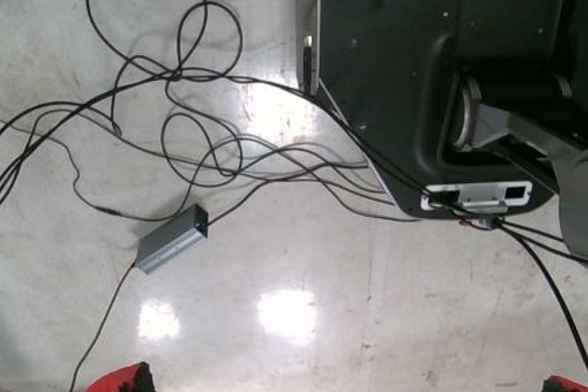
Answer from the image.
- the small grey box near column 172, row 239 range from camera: 132 centimeters.
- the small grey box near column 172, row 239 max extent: 23 centimeters.
